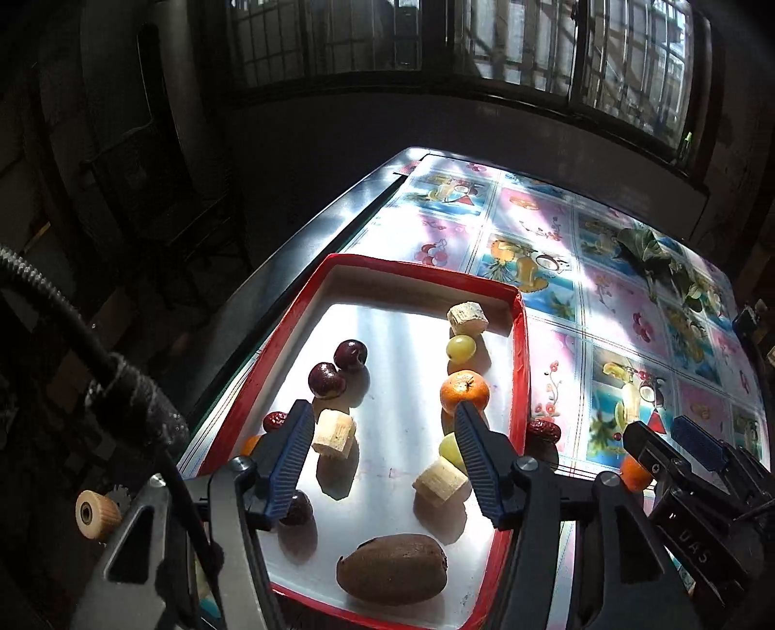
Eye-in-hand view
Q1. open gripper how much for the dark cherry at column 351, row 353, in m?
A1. 0.026 m

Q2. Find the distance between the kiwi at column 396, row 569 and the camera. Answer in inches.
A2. 4.7 in

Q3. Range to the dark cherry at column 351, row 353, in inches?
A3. 9.3 in

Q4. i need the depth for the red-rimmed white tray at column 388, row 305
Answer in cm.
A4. 29.4 cm

